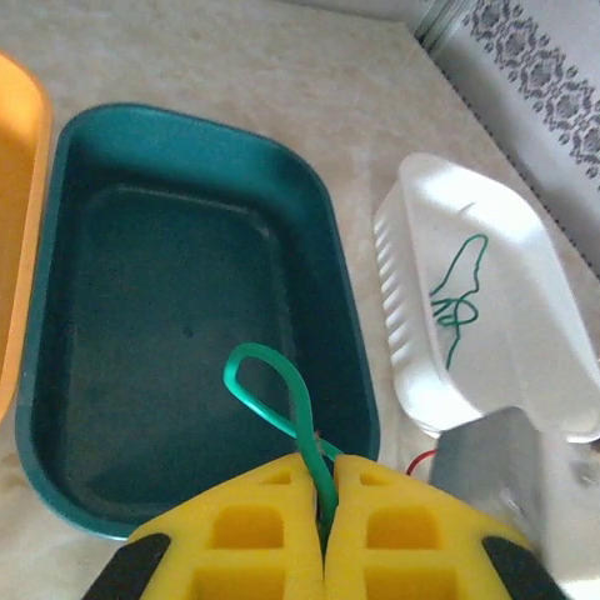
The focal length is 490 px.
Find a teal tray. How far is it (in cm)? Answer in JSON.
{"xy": [191, 240], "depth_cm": 33.9}
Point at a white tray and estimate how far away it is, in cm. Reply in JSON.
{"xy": [524, 356], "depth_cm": 42.9}
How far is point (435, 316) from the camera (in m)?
0.414
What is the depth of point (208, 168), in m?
0.340
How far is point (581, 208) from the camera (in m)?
0.652
